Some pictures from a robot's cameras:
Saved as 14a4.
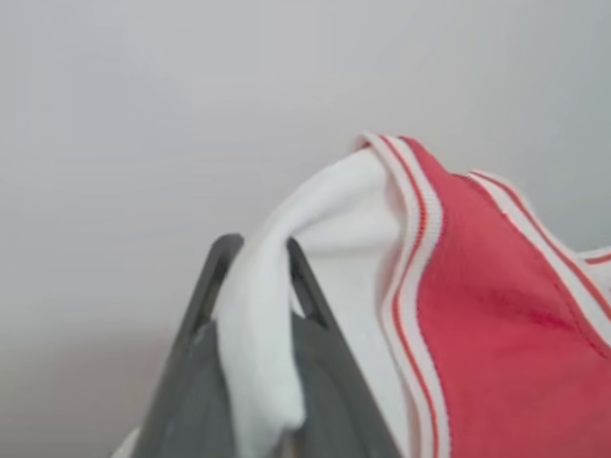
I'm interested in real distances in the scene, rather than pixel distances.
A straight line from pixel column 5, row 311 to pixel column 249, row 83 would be 19 cm long.
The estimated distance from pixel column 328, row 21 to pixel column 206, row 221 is 13 cm.
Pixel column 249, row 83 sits 27 cm from the camera.
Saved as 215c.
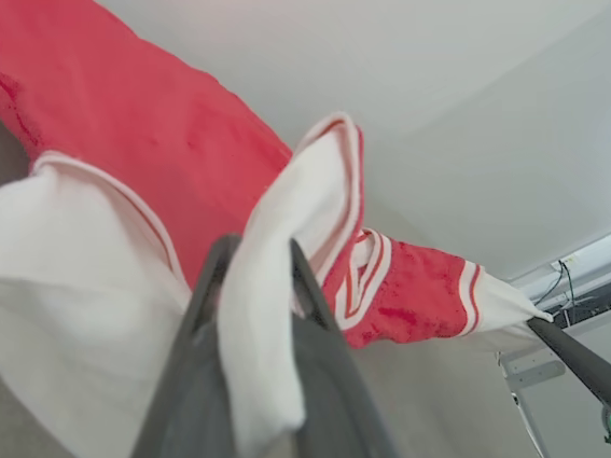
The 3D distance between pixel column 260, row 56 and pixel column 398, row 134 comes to 25 cm.
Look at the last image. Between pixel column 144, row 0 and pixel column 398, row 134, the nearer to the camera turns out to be pixel column 144, row 0.
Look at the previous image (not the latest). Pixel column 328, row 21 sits 27 cm from the camera.
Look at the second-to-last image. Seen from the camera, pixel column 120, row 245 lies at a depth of 29 cm.
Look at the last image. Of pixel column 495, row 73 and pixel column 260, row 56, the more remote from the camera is pixel column 495, row 73.
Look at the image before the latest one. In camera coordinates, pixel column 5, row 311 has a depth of 29 cm.
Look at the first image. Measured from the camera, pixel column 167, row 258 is 31 cm away.
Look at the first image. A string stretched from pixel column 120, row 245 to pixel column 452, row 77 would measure 22 cm.
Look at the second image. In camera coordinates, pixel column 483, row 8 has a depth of 59 cm.
